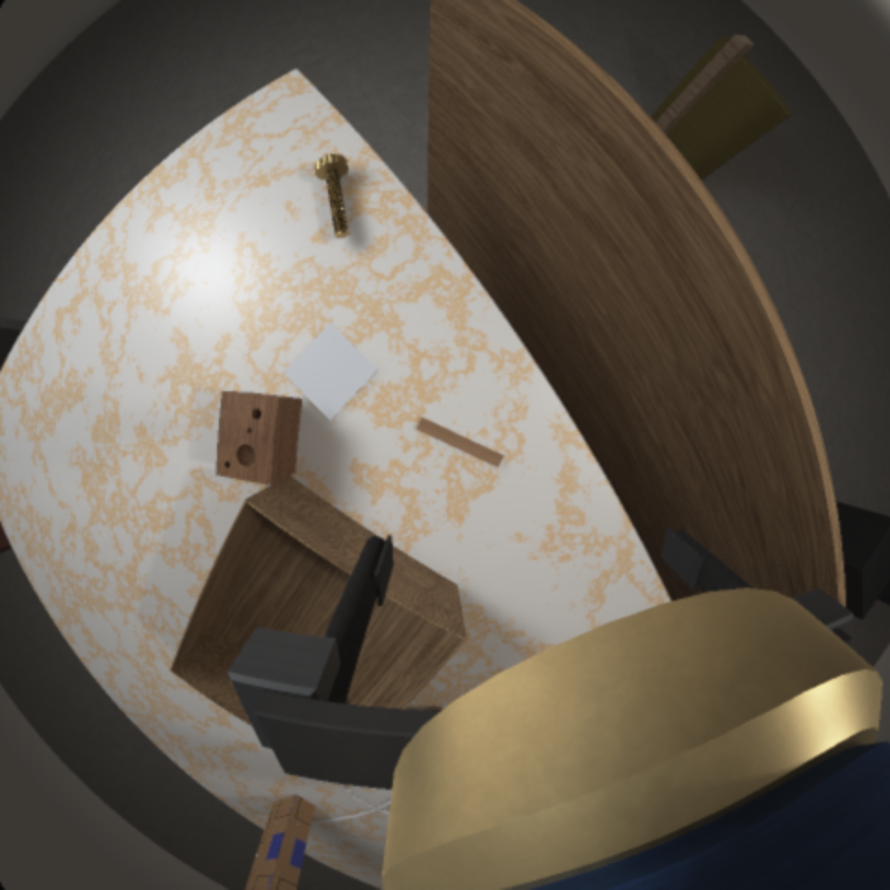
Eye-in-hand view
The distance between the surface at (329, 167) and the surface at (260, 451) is 31 cm.
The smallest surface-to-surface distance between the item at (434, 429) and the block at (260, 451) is 13 cm.
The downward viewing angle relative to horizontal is 84 degrees.
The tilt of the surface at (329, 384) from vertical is 90 degrees.
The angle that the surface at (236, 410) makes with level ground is 0 degrees.
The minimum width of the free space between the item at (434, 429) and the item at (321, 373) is 7 cm.
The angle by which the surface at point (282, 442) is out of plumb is 1 degree.
